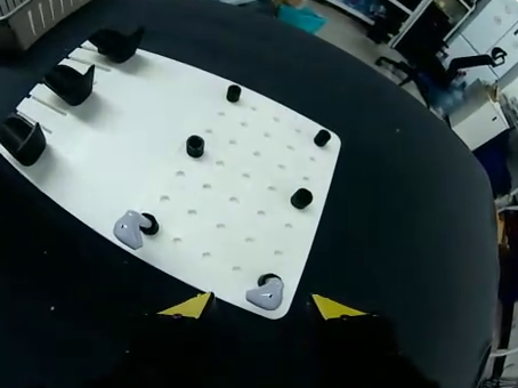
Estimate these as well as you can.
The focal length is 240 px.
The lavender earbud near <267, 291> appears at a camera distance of 0.111m.
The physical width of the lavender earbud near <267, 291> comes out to 0.018m.
